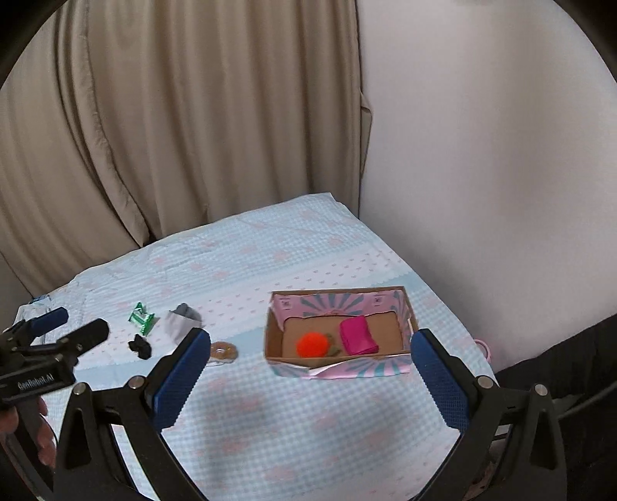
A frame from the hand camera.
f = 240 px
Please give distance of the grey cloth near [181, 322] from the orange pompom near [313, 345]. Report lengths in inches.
About 14.3 in.
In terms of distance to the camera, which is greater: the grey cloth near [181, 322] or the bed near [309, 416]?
The grey cloth.
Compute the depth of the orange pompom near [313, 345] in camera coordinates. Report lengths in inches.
About 20.4 in.
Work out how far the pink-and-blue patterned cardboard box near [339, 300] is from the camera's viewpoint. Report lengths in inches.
About 22.9 in.
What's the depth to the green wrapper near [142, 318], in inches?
About 23.8 in.
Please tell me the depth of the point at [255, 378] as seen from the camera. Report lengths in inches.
About 20.6 in.
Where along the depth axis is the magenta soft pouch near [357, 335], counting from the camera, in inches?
About 21.1 in.
